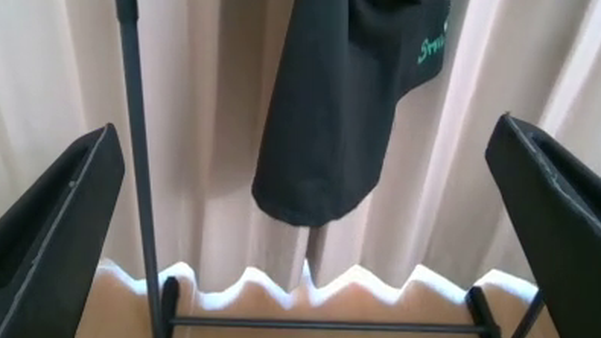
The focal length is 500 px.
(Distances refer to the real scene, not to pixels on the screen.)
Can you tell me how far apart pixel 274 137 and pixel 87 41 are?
54.4cm

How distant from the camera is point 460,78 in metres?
0.95

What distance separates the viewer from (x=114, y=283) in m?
1.25

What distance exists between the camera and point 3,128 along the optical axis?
38.57 inches

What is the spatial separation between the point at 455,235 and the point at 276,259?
44.9cm

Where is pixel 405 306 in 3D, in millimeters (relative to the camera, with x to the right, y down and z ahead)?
(266, 352, 1299)

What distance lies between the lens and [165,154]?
3.305 feet

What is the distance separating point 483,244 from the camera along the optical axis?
1.22 meters

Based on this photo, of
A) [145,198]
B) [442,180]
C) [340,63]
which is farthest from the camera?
[442,180]

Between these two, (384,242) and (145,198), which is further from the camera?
(384,242)

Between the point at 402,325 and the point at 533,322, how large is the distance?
0.986 feet

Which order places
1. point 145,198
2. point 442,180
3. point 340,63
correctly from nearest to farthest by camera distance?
point 340,63 < point 145,198 < point 442,180

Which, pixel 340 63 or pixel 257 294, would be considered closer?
pixel 340 63

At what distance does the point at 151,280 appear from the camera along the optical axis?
0.93 m

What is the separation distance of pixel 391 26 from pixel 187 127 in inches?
19.42

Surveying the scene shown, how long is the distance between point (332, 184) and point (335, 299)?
81.9 cm

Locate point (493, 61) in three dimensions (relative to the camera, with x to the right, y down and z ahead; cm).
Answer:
(37.5, -21.0, 98.8)

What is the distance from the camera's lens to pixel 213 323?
118.5 centimetres

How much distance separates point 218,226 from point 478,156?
1.940 feet

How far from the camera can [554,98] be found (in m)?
0.96

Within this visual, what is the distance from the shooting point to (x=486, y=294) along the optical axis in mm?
1351

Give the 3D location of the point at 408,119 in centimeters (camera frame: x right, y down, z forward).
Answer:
(21.7, -10.1, 102.3)

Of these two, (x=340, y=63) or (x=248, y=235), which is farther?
(x=248, y=235)
